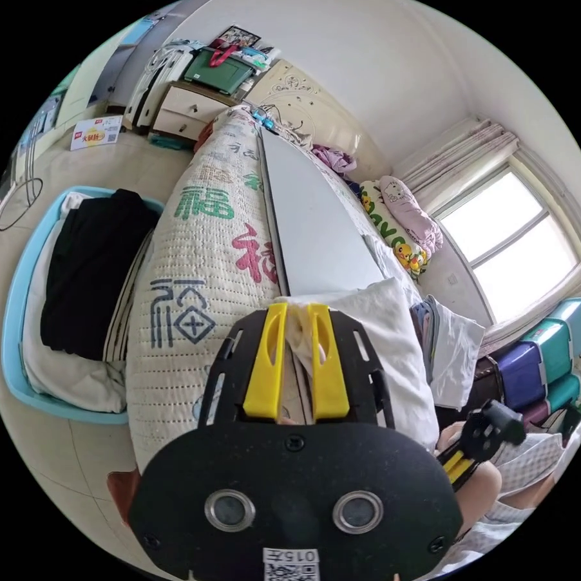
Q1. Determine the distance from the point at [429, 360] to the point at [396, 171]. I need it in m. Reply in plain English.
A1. The Euclidean distance from the point at [429, 360] to the point at [396, 171] measures 2.49 metres.

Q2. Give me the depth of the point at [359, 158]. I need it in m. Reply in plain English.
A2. In camera coordinates, the point at [359, 158] has a depth of 1.76 metres.

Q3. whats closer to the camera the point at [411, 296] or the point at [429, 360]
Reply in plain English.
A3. Between the point at [411, 296] and the point at [429, 360], the one more in the foreground is the point at [429, 360].

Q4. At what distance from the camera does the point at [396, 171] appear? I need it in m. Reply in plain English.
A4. From where the picture was taken, the point at [396, 171] is about 1.87 metres away.

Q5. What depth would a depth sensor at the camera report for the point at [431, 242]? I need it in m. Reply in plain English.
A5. The estimated depth of the point at [431, 242] from the camera is 1.22 metres.

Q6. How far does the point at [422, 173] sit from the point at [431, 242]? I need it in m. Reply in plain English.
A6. Between the point at [431, 242] and the point at [422, 173], the distance is 1.12 metres.

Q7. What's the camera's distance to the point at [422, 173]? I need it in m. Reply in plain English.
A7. The distance from the camera to the point at [422, 173] is 1.54 metres.

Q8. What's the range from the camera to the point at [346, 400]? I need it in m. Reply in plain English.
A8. The point at [346, 400] appears at a camera distance of 0.06 metres.

